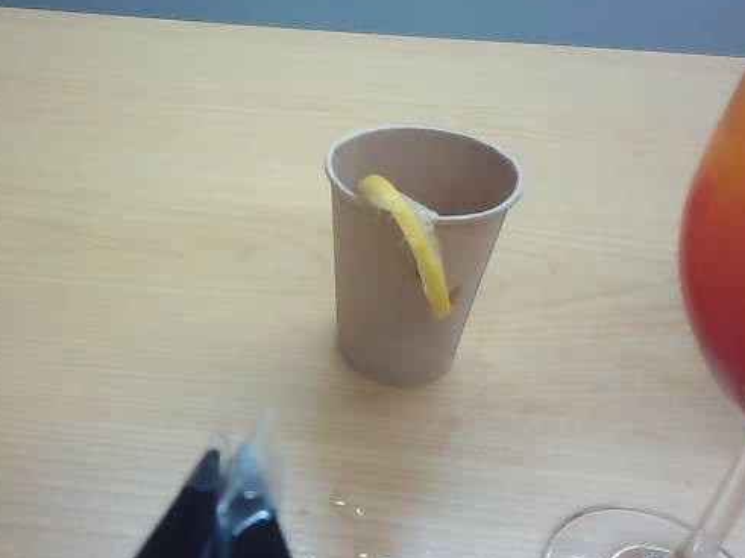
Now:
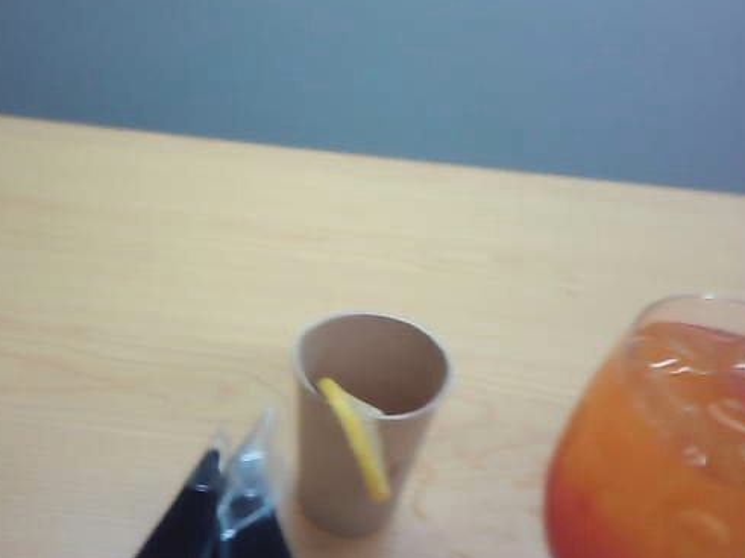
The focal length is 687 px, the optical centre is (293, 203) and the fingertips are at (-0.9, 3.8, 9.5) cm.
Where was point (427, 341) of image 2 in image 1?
[489, 151]
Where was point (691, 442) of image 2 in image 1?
out of view
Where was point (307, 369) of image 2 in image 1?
[344, 176]
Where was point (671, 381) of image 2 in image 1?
out of view
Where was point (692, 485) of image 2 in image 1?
out of view
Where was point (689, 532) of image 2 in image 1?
out of view
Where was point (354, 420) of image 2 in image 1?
[406, 209]
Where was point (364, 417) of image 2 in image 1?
[418, 213]
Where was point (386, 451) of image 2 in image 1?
[445, 261]
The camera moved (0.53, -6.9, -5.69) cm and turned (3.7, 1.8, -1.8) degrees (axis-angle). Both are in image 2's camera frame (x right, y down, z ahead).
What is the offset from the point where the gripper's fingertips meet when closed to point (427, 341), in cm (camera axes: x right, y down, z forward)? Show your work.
In image 1: (489, 151)
Lens distortion: small
Corrected for the turn = (489, 151) rotated by (-3.7, -1.8, 1.8) degrees = (466, 201)
Disparity in y = 201 − 341 = -140 px
Pixels from centre = 201 − 203 = -2 px
Depth = (focal length × move down − pixels from centre × move ahead) / disparity = (687 × (-6.9) − (-2) × (-5.69)) / (-140) = (-4740.3 − 11.38) / (-140) = -4751.68 / (-140) = 33.9 cm
Right of the camera = (x − centre x) × depth / focal length = (427 − 293) × 33.9 / 687 = 6.6 cm
Down from the camera = (y − centre y) × depth / focal length = (341 − 203) × 33.9 / 687 = 6.8 cm
From the fingertips = (right, down, depth) − fingertips = (6.6, 6.8, 33.9) − (-0.9, 3.8, 9.5) = (7.5, 3.0, 24.4) cm
Is that point where the fingertips would close? no
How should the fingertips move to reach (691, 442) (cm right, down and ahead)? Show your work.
In image 1: out of view, so can't triangulate
Depth ≈ 17.8 cm
Right of the camera = (x − centre x) × depth / focal length = (691 − 293) × 17.8 / 687 = 10.3 cm
Down from the camera = (y − centre y) × depth / focal length = (442 − 203) × 17.8 / 687 = 6.2 cm
From the fingertips = (right, down, depth) − fingertips = (10.3, 6.2, 17.8) − (-0.9, 3.8, 9.5) = (11.2, 2.4, 8.3) cm
Is that point where the fingertips would close? no
